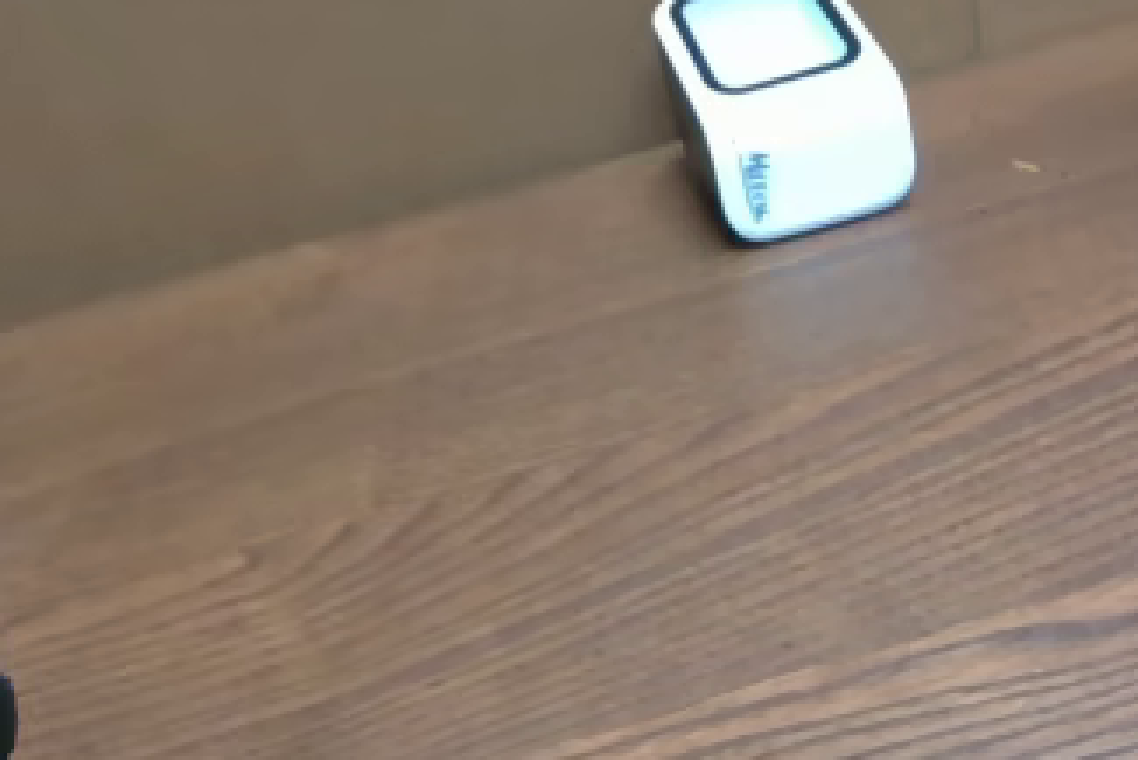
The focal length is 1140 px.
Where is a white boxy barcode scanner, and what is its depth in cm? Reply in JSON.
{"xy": [789, 82], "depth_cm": 49.5}
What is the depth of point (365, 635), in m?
0.353
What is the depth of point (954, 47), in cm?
63.7
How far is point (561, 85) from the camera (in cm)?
61.1
